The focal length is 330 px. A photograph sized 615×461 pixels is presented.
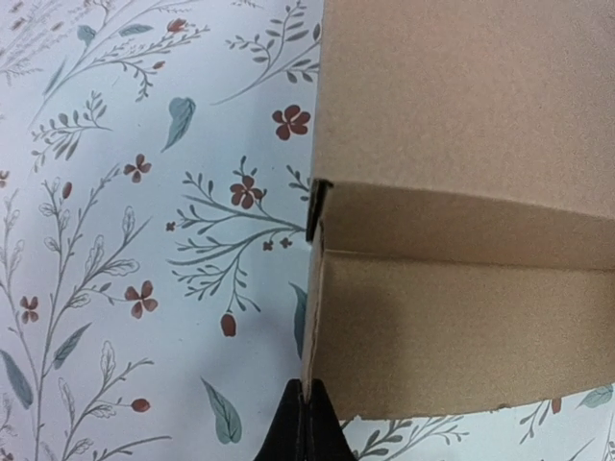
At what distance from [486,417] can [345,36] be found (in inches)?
5.73

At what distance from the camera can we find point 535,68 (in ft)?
0.256

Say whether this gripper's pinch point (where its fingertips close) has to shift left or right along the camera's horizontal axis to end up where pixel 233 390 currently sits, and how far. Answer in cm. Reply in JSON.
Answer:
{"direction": "left", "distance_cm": 2.6}

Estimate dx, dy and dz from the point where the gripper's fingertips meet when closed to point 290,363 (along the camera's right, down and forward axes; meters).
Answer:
(-0.005, -0.004, 0.016)

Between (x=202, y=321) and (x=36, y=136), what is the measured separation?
136 mm

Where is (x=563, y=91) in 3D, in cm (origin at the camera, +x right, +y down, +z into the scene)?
(8.3, -4.3, 7.7)

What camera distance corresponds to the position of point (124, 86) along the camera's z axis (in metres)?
0.137

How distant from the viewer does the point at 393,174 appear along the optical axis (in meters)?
0.070

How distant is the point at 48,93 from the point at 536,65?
0.753 ft

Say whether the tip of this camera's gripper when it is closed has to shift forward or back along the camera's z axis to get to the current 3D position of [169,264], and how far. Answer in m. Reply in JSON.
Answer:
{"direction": "forward", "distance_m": 0.024}

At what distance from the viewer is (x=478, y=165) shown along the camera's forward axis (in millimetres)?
71

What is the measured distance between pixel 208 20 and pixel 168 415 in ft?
0.617

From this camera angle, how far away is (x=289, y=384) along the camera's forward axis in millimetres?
87

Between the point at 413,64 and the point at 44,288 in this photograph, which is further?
the point at 44,288

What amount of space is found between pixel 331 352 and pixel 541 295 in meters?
0.089

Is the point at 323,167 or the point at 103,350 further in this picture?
the point at 103,350

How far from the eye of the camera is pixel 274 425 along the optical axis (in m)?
0.068

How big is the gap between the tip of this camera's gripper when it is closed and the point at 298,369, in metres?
0.016

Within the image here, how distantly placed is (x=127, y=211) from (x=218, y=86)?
6.8 centimetres

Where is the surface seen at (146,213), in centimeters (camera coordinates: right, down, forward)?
(-6.4, -0.5, 12.1)

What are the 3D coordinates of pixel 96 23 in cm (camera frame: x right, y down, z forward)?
(-13.2, -12.7, 15.1)

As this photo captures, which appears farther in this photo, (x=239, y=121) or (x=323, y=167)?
(x=239, y=121)

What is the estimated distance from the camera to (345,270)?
10.7 cm

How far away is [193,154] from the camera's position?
0.128 m

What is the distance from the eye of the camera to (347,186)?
0.234 feet
